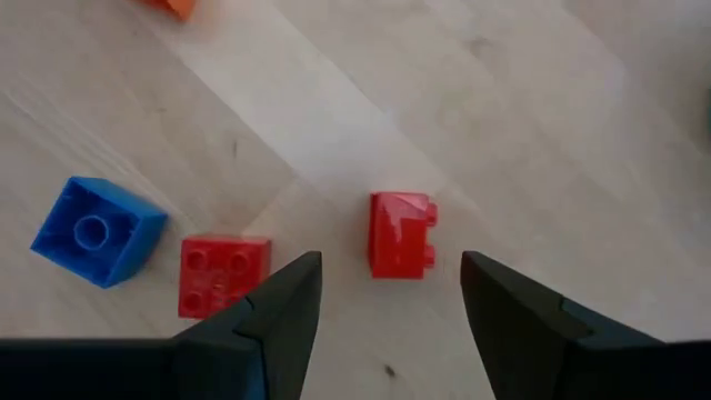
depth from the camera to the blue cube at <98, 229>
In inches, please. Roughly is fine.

5 inches

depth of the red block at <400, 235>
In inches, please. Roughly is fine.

5 inches

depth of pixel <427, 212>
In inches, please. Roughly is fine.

5 inches

